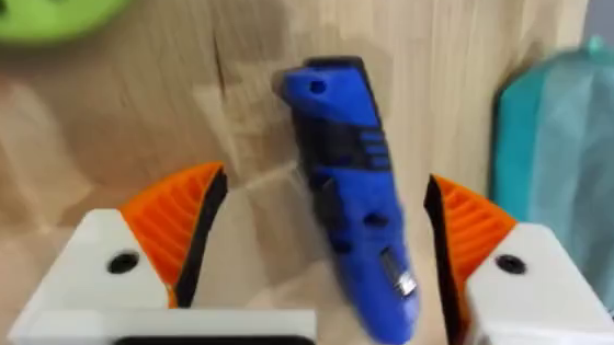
### Quick one: depth of point (378, 154) (cm)? Tell me briefly.
The depth is 19.9 centimetres.

### How far back from the lens is point (543, 91) (cm)? Tell me briefly.
Approximately 28.2 centimetres.

### Check which of point (389, 9) and the screwdriver at (351, 191) is farther from the camera. Tell me briefly.
Point (389, 9), I'd say.

### What's the z-distance of point (34, 137) from the camera (cm)? Tell me briefly.
The depth is 16.5 centimetres.

### What's the distance to point (389, 246) from the camera position (cm)? Tell me briefly.
About 22.0 centimetres.

### Which has the larger depth value, point (248, 262) or point (112, 62)? Tell me briefly.
Point (248, 262) is the more distant one.

